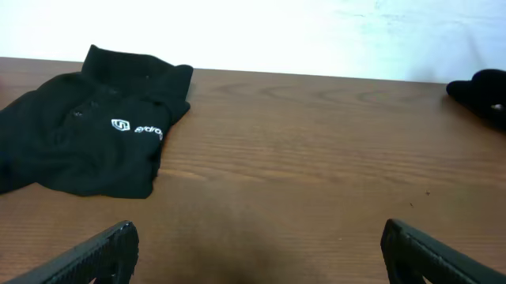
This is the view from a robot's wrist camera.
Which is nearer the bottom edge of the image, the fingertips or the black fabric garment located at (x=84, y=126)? The fingertips.
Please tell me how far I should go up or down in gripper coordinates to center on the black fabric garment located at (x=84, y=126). 5.2 cm down.
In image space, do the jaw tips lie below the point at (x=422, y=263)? No.
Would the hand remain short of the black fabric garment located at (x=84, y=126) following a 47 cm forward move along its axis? No.
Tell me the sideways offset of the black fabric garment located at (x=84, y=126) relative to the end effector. 21.6 cm to the left.
